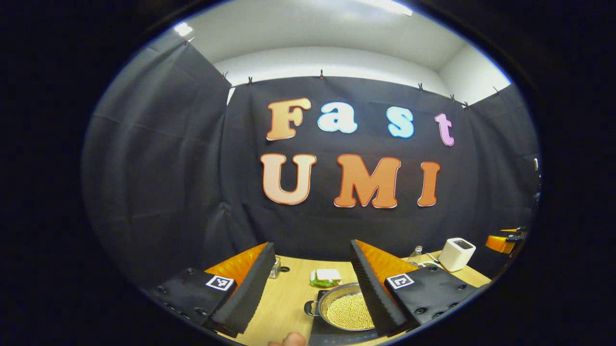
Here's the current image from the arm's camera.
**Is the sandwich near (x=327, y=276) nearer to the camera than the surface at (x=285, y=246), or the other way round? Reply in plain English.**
The sandwich near (x=327, y=276) sits closer.

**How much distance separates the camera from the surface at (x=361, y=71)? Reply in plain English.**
109.7 cm from the camera.

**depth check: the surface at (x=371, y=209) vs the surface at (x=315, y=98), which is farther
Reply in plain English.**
It would be the surface at (x=315, y=98).

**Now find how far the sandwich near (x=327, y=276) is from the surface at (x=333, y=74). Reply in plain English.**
approx 148.3 cm

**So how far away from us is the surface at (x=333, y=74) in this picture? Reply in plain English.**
96.9 cm from the camera.

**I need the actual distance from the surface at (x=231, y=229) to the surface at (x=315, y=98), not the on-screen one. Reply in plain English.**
~115.2 cm

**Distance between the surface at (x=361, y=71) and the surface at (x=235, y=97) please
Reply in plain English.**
Roughly 118.5 cm in a straight line.

